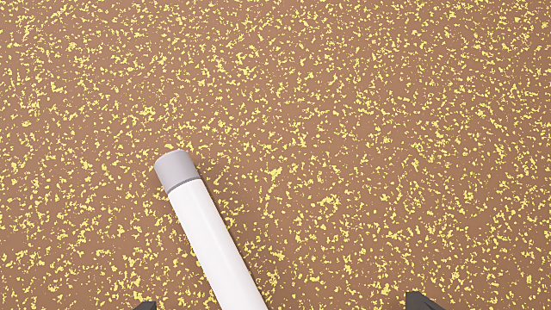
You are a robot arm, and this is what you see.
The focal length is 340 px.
### What distance is the point at <520, 158> from the camera at? Measure in centimeters. Just the number.
13.0

### Of the point at <41, 223> and the point at <349, 15>, which is a longer way from the camera?
point at <349, 15>

### Estimate the camera's range to the point at <299, 251>. Measure in centimeters. Just the number.
12.0

### I'd like the distance from the camera to the point at <4, 189>. Measure in centimeters. Just the number.
12.4

### How far into the scene is the point at <89, 114>, counting from the camera? Measure in centimeters. Just the number.
13.1

